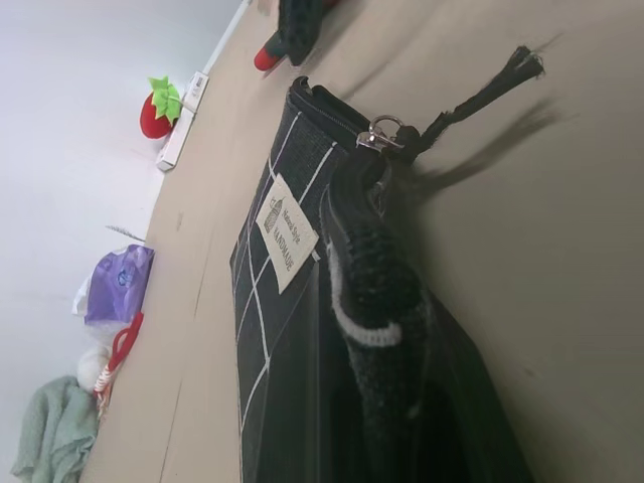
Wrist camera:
The camera is separated from the point at (93, 296) by 50.6 centimetres.
The point at (368, 22) and the point at (93, 296) sit about 47.0 centimetres from each other.
The z-distance from the camera to the point at (269, 325) is 13.1 centimetres.
The range from the camera to the point at (55, 418) is 47.5 centimetres.
